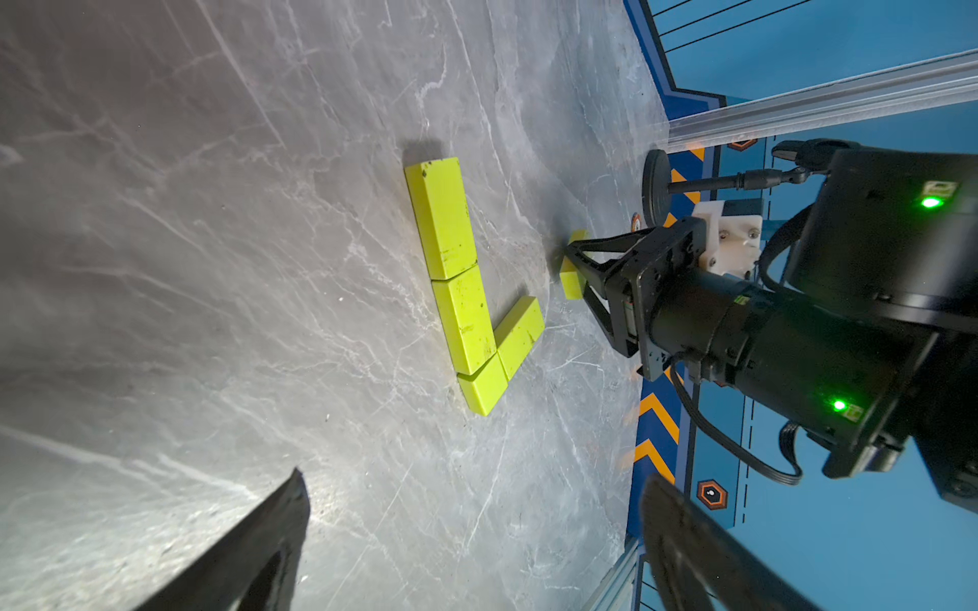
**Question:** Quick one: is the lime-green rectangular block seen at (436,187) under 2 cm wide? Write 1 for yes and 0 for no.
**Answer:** 0

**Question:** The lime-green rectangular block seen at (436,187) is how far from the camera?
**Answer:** 18.4 cm

